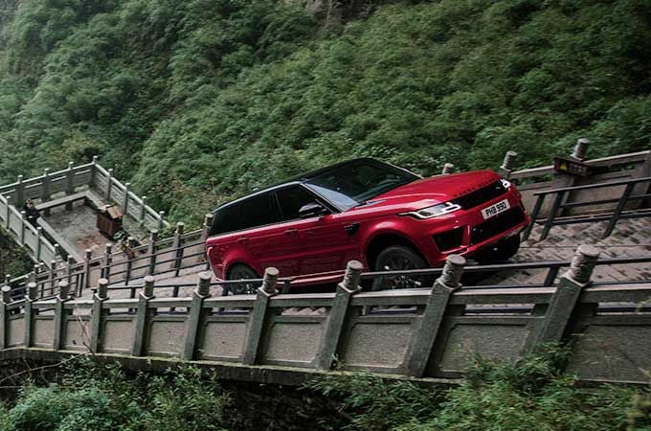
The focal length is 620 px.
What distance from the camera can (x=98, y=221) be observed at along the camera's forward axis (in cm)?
2114

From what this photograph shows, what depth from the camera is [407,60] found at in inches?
768

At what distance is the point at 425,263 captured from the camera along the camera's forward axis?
7.02 meters

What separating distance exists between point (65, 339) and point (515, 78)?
1224 centimetres

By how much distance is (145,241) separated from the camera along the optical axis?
19.7 meters

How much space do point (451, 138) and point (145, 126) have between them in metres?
16.1

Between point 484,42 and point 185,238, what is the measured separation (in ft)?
34.3

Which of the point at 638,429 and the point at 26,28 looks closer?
the point at 638,429

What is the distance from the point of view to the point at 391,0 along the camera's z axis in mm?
24406

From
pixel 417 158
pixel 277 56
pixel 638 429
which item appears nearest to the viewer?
pixel 638 429

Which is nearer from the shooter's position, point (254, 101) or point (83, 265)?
point (83, 265)

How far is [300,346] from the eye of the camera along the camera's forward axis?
24.5 feet

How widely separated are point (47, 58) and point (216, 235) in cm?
2588

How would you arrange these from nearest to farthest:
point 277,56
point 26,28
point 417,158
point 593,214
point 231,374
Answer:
point 231,374
point 593,214
point 417,158
point 277,56
point 26,28

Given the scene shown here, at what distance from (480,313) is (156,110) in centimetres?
2346

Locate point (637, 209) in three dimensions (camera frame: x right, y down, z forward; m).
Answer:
(4.60, -0.09, 9.21)

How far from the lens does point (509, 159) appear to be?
32.2 feet

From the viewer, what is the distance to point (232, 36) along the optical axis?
27094mm

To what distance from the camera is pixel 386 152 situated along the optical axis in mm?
15430

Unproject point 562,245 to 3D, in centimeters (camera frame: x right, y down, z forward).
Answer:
(337, 43, 887)

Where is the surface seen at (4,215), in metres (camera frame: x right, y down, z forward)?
(-11.00, 0.02, 21.38)

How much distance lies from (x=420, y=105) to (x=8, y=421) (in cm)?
1232

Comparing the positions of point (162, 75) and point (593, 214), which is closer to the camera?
point (593, 214)
